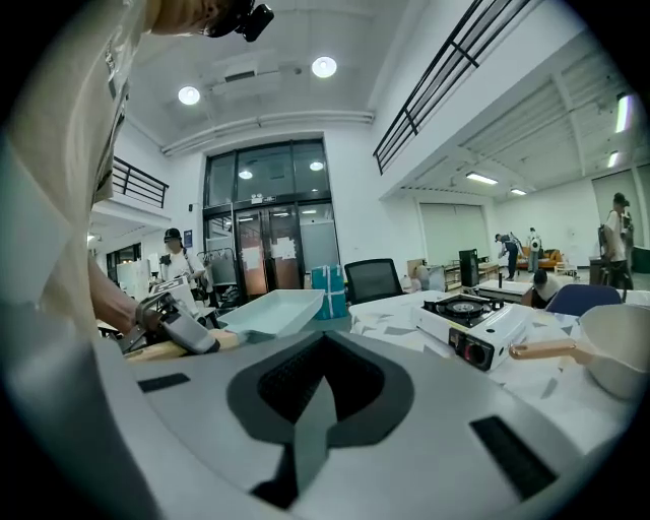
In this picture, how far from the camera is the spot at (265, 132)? 328 cm
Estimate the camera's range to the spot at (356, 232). 353 cm
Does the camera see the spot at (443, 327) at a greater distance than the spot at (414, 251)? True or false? false
